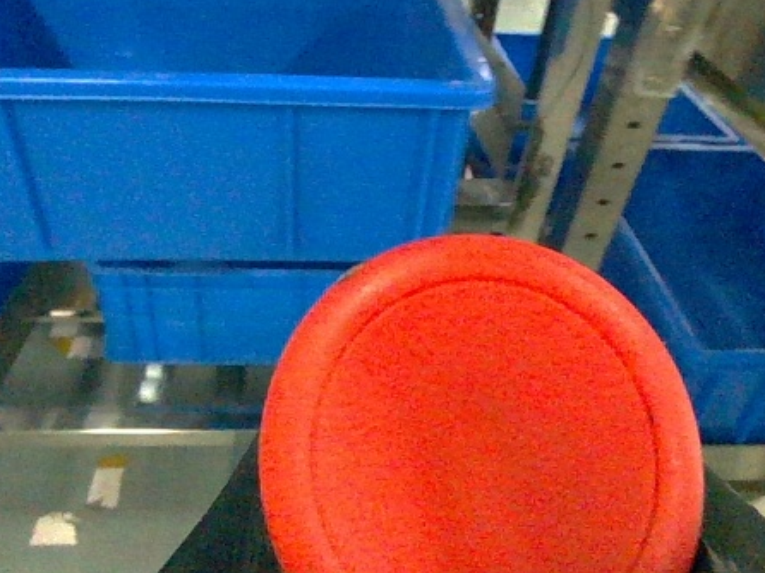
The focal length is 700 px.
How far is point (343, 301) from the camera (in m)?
0.068
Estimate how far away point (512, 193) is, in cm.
66.3
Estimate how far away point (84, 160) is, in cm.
45.0
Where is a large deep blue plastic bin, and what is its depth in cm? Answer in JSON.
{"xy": [144, 120], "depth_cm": 43.6}
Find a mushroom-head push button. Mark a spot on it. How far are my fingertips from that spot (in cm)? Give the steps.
Where the fingertips would meet: at (441, 343), depth ≈ 10.0 cm
Mushroom-head push button: at (484, 416), depth ≈ 6.7 cm
Forward = object depth - fingertip depth = 6.7 - 10.0 = -3.3 cm
Right of the fingertips ≈ 0.1 cm
Down from the fingertips ≈ 0.0 cm
Total distance = √(forward² + right² + down²) = √((-3.3)² + 0.1² + 0.0²) = 3.3 cm
